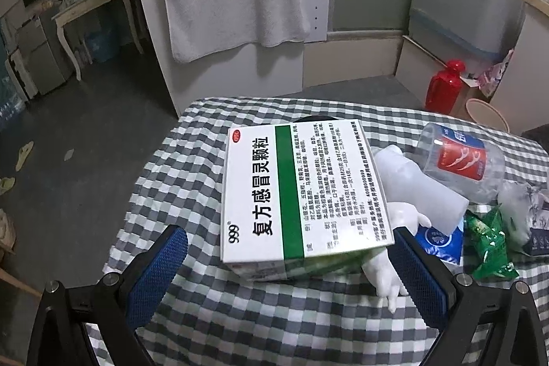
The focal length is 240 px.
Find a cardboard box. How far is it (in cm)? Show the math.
Pixel: (303, 202)
Edge pixels: (222, 206), (382, 193)
Size in the image = √((382 - 222)² + (206 - 193)²) = 161 px
True size ≈ 7.6 cm
Distance from the camera = focal length · true size / size in the image = 240 · 7.6 / 161 = 11.3 cm
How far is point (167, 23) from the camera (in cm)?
70.6
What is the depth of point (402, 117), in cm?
27.5
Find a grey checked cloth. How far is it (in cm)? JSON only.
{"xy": [222, 336], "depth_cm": 13.1}
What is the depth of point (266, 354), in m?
0.125
